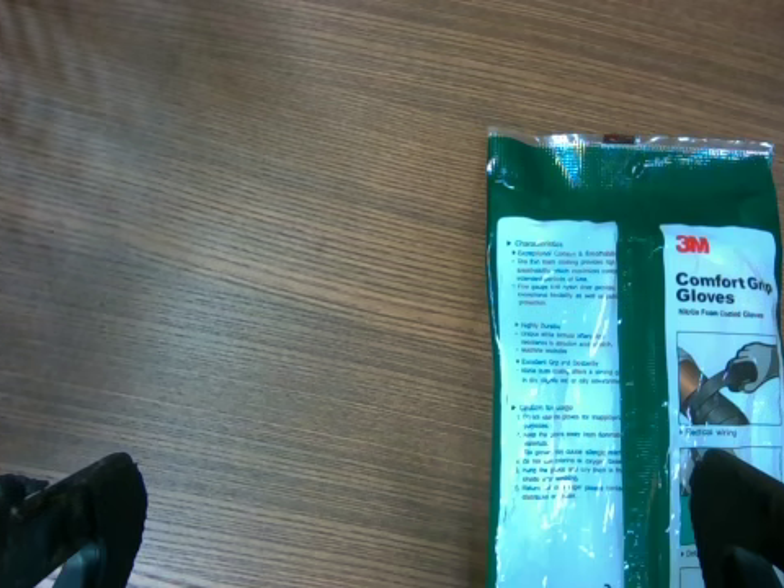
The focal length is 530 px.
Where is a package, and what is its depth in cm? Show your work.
Pixel: (636, 253)
Edges: (496, 359), (783, 358)
Size in the image = sqrt((783 - 496)^2 + (359 - 358)^2) = 287 px
True size ≈ 12.7 cm
Distance = focal length * true size / size in the image = 530 * 12.7 / 287 = 23.5 cm
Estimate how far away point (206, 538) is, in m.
0.22
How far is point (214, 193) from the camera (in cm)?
23.7
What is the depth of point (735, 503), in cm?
8.0
